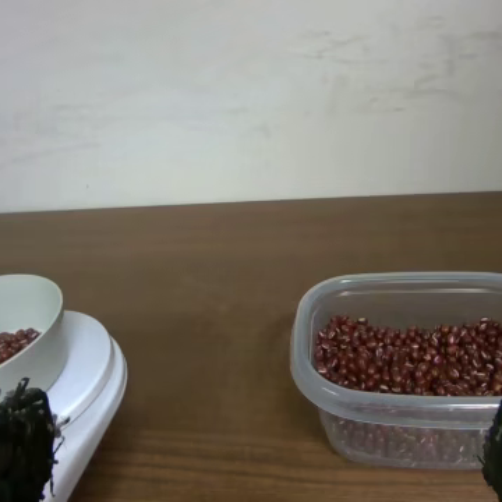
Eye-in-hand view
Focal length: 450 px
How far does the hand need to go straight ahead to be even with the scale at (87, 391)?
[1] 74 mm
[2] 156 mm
[2]
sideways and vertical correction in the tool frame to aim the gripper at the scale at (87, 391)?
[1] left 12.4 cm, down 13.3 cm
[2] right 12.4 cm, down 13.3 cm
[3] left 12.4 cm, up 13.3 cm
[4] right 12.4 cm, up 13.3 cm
[1]
